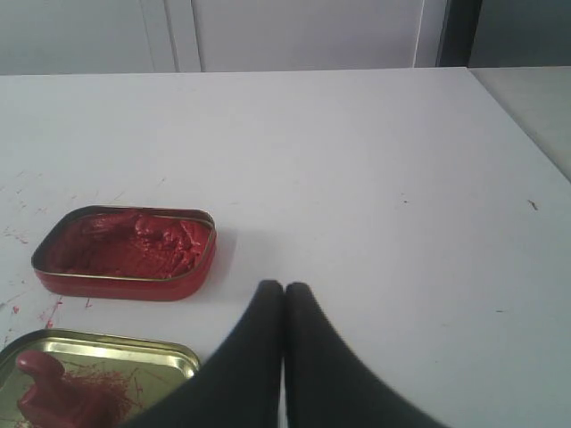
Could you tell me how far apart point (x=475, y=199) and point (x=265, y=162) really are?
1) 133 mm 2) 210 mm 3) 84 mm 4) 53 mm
2) 210 mm
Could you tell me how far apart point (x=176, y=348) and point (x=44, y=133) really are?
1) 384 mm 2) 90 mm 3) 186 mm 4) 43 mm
1) 384 mm
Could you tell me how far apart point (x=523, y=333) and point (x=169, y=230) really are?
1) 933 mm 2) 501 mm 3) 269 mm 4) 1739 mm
3) 269 mm
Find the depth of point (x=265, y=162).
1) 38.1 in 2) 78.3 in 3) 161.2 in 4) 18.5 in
4) 18.5 in
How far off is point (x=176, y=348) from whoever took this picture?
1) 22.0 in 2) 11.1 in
2) 11.1 in
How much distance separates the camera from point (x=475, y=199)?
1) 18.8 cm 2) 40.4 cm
2) 40.4 cm
